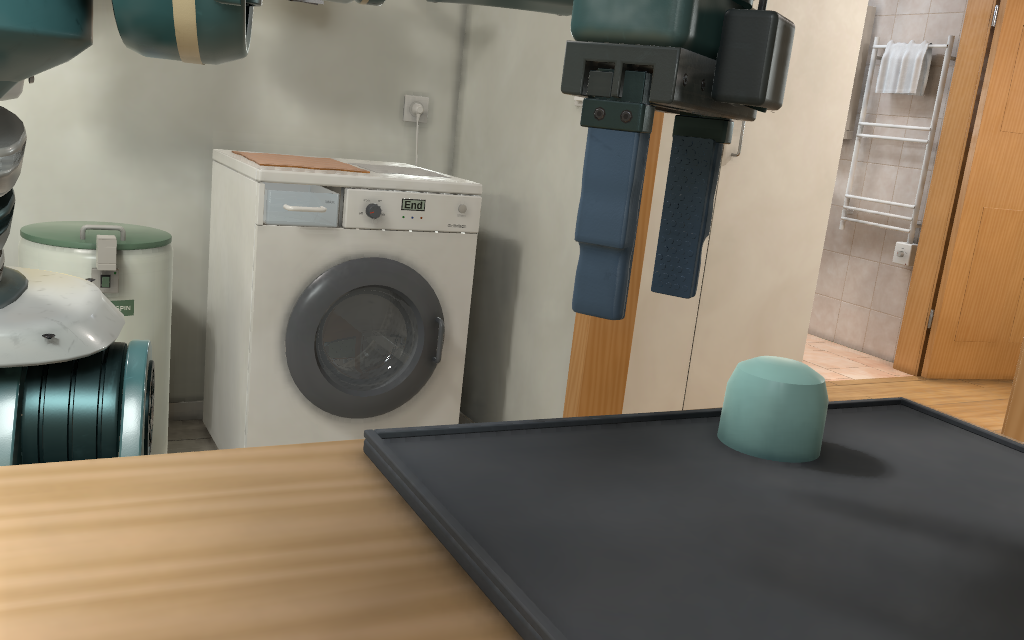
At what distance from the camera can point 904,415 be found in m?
0.60

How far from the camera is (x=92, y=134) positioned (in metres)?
2.60

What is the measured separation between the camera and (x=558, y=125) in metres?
2.55

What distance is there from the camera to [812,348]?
16.192ft

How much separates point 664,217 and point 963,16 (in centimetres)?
471.7

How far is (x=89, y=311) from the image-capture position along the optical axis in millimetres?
713

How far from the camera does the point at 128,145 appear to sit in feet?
8.71

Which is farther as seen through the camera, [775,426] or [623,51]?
[775,426]

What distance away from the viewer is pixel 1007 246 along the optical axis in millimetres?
4465

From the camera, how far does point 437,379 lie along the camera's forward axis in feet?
8.47

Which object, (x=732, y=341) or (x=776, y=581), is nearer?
(x=776, y=581)

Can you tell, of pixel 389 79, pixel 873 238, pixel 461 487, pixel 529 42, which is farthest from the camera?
pixel 873 238

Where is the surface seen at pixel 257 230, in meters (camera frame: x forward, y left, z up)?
(2.247, 0.613, 0.216)

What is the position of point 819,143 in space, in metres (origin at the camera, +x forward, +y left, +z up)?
(3.311, -1.091, 0.626)

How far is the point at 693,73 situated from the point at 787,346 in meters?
3.28

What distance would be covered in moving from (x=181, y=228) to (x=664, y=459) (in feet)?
8.41

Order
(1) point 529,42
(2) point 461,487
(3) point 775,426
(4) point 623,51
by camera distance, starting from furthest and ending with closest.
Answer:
(1) point 529,42, (3) point 775,426, (2) point 461,487, (4) point 623,51

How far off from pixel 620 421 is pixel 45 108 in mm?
2497

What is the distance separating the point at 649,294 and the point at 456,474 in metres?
2.74

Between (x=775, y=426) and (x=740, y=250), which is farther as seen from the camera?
(x=740, y=250)

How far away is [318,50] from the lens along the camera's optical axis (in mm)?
2841

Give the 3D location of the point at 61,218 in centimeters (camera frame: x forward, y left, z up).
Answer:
(262.0, 126.5, 28.5)

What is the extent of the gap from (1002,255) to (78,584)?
4863 millimetres
